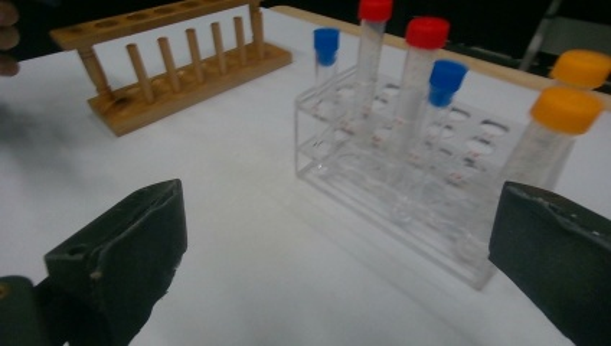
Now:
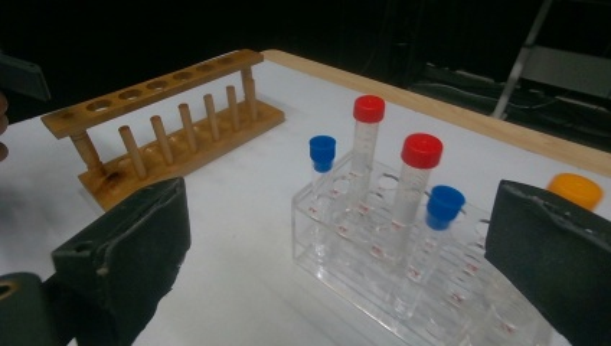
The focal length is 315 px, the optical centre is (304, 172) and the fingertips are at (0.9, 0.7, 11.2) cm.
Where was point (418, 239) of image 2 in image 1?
[420, 130]
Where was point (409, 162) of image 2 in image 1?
[414, 42]
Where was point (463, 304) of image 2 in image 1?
[464, 182]
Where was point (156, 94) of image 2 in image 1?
[163, 17]
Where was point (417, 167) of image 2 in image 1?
[421, 48]
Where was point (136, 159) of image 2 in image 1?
[144, 85]
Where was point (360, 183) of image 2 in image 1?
[365, 92]
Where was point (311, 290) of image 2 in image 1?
[313, 200]
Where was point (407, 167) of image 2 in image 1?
[411, 51]
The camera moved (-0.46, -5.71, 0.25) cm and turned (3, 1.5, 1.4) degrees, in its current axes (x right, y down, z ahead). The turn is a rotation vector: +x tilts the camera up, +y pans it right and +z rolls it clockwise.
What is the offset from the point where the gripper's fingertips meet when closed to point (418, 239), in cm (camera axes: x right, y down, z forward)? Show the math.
Same point in image 1: (420, 130)
Lens distortion: small
Without the rotation = (420, 130) rotated by (-3, -1.5, -1.4) degrees = (409, 144)
Disparity in y = 144 - 239 = -95 px
Pixels from centre = 144 - 172 = -28 px
Depth = (focal length * move down - pixels from centre * move ahead) / disparity = (315 * (-5.71) - (-28) * 0.25) / (-95) = (-1798.65 - (-7)) / (-95) = -1791.65 / (-95) = 18.9 cm
Right of the camera = (x - centre x) * depth / focal length = (418 - 304) * 18.9 / 315 = 6.8 cm
Down from the camera = (y - centre y) * depth / focal length = (239 - 172) * 18.9 / 315 = 4.0 cm
Offset = (right, down, depth) - fingertips = (6.8, 4.0, 18.9) - (0.9, 0.7, 11.2) = (5.9, 3.3, 7.7) cm
Between the fingers? no
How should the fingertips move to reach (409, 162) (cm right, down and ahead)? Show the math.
Same point in image 1: (414, 42)
Lens distortion: small
Without the rotation = (414, 42) rotated by (-3, -1.5, -1.4) degrees = (400, 59)
Disparity in y = 59 - 162 = -103 px
Pixels from centre = 59 - 172 = -113 px
Depth = (focal length * move down - pixels from centre * move ahead) / disparity = (315 * (-5.71) - (-113) * 0.25) / (-103) = (-1798.65 - (-28.25)) / (-103) = -1770.4 / (-103) = 17.2 cm
Right of the camera = (x - centre x) * depth / focal length = (409 - 304) * 17.2 / 315 = 5.7 cm
Down from the camera = (y - centre y) * depth / focal length = (162 - 172) * 17.2 / 315 = -0.5 cm
Offset = (right, down, depth) - fingertips = (5.7, -0.5, 17.2) - (0.9, 0.7, 11.2) = (4.8, -1.2, 6.0) cm
Between the fingers? no
